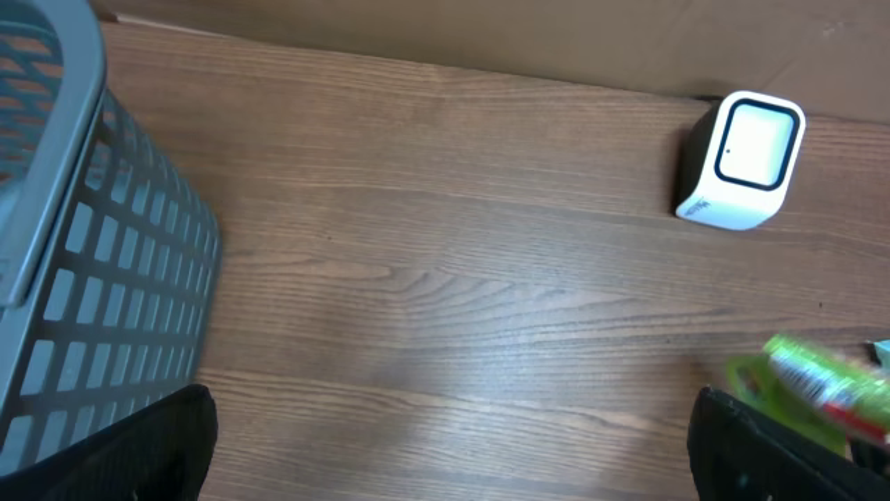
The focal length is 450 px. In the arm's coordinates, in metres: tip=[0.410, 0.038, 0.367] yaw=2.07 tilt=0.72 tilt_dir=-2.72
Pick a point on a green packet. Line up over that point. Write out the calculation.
Green packet: pixel (854, 404)
Where the gripper would land: (417, 381)
Gap right in the image: about 0.298 m
Gap up in the image: about -0.010 m
Image right, in the arm's axes = (cos(yaw), sin(yaw)) = (cos(2.07), sin(2.07)) = (-0.479, 0.878)
Image up, in the arm's axes = (-sin(yaw), cos(yaw)) = (-0.878, -0.479)
Move = gap right * image right + gap up * image up = 0.298 * (-0.479, 0.878) + (-0.010) * (-0.878, -0.479) = (-0.134, 0.266) m
New position = tip + move = (0.410, 0.038) + (-0.134, 0.266) = (0.276, 0.304) m
Distance to move = sqrt((-0.134)^2 + 0.266^2) = 0.298 m
Already lined up (within 0.02 m)? 0.298 >= 0.02, so no
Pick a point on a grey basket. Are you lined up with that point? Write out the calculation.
Grey basket: pixel (109, 231)
Where the gripper would land: (417, 381)
Gap right in the image: about -0.195 m
Gap up in the image: about 0.088 m
Image right, in the arm's axes = (cos(yaw), sin(yaw)) = (cos(2.07), sin(2.07)) = (-0.479, 0.878)
Image up, in the arm's axes = (-sin(yaw), cos(yaw)) = (-0.878, -0.479)
Move = gap right * image right + gap up * image up = -0.195 * (-0.479, 0.878) + 0.088 * (-0.878, -0.479) = (0.016, -0.213) m
New position = tip + move = (0.410, 0.038) + (0.016, -0.213) = (0.426, -0.175) m
Distance to move = sqrt(0.016^2 + (-0.213)^2) = 0.214 m
Lined up (within 0.02 m)? 0.214 >= 0.02, so no
